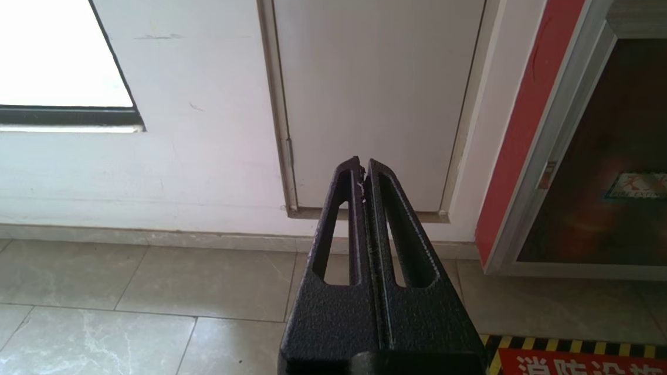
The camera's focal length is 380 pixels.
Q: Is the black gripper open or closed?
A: The gripper is closed, or very nearly so.
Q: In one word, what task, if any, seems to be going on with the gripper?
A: None
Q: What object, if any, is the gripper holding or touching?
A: Nothing
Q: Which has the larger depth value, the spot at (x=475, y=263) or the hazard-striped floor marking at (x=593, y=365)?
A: The spot at (x=475, y=263).
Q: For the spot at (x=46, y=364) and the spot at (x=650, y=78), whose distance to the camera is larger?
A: The spot at (x=46, y=364).
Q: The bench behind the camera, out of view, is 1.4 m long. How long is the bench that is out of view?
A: 1.4 m
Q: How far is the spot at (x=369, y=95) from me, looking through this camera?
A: About 1.062 m.
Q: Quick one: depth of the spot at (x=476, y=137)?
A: About 1.088 m.
